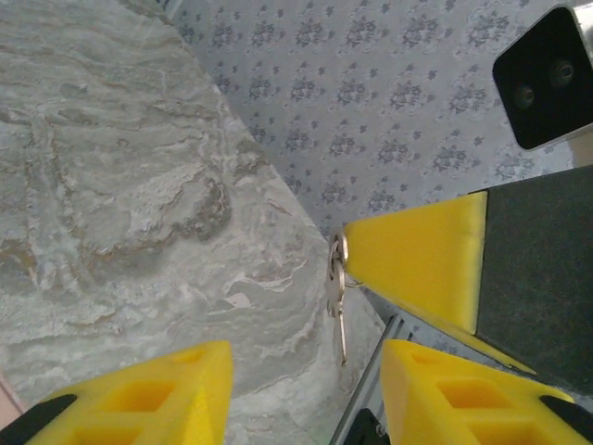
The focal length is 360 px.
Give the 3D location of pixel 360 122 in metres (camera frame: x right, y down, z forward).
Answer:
(0.097, -0.163, 0.590)

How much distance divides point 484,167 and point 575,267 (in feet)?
1.613

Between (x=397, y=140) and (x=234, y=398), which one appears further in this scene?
(x=397, y=140)

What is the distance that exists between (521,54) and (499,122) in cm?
41.2

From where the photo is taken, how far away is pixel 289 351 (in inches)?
18.02

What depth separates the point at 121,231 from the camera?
38.0cm

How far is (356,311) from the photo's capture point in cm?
59.2

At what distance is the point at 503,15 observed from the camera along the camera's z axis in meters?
0.457

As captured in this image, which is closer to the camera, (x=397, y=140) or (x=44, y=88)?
(x=44, y=88)

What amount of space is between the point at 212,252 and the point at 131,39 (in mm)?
345

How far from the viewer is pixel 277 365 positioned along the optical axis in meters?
0.435

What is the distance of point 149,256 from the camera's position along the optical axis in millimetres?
388

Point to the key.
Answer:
(337, 300)

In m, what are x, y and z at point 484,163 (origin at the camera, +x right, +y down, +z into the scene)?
(0.266, -0.086, 0.525)

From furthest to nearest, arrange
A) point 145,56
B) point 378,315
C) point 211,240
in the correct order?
point 378,315 → point 145,56 → point 211,240

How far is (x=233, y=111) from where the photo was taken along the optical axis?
0.619 meters

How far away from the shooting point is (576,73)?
12.4 cm

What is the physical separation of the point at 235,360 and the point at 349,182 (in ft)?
1.182
